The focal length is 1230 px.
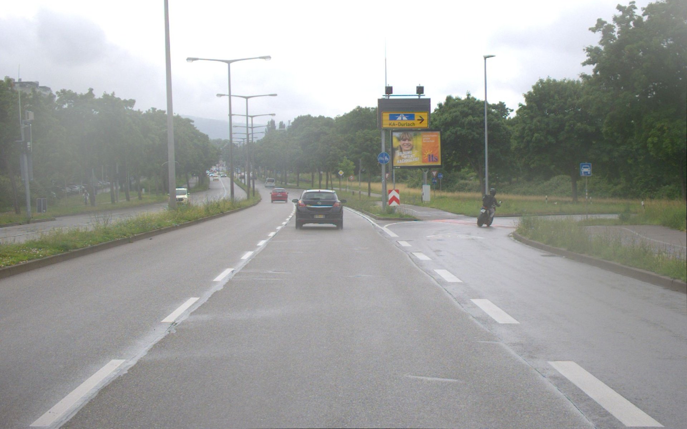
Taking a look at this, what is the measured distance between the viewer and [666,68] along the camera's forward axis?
58.3 m

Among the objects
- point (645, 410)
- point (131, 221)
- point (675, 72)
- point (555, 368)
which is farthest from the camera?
point (675, 72)

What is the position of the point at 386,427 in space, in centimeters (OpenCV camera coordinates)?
(28, 134, 764)

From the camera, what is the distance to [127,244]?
92.2 ft

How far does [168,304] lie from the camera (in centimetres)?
1486

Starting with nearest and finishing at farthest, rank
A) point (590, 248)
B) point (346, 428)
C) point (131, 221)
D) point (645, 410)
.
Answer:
point (346, 428) < point (645, 410) < point (590, 248) < point (131, 221)

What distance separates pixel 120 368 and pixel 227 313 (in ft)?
13.1

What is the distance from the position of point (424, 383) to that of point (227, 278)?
9750 mm

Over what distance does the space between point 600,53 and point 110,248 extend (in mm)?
39865

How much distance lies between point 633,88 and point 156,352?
5159cm

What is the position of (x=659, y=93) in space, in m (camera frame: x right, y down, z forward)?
(16.73, -6.13, 64.50)

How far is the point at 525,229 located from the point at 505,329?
2730 cm

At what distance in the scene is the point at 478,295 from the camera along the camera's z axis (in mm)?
16620

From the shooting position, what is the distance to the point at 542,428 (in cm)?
755

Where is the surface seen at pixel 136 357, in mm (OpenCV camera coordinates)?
(-1751, 1251, 10470)

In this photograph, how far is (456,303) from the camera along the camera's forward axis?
50.7ft

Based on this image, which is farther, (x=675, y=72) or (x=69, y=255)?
(x=675, y=72)

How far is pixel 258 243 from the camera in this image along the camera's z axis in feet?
95.4

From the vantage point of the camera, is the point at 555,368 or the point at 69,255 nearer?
the point at 555,368

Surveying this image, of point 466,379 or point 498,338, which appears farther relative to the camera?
point 498,338

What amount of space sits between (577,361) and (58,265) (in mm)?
13191

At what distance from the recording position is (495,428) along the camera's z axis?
7.60m

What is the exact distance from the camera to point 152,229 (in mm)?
34525
